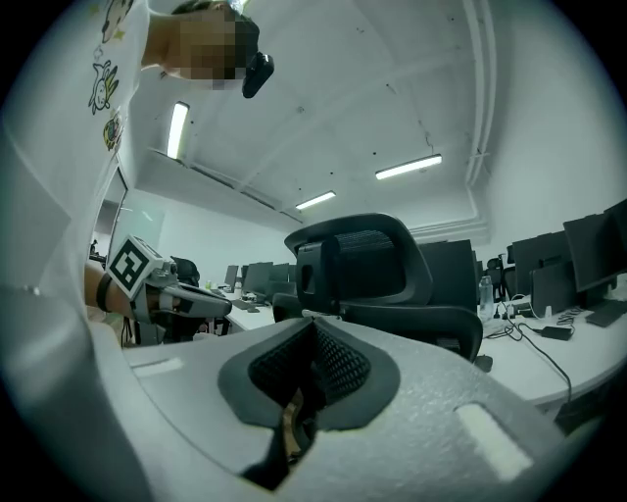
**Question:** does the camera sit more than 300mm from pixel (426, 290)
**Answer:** no

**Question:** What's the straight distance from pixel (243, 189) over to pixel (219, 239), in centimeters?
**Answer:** It comes to 151.6cm.

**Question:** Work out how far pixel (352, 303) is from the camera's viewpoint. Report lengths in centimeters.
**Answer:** Pixel (352, 303) sits about 24.2cm away.

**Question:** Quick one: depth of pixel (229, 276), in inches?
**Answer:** Estimated at 84.6in.

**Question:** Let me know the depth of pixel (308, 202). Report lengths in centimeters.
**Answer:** Maybe 324.2cm.

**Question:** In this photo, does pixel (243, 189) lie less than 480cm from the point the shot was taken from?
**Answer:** yes

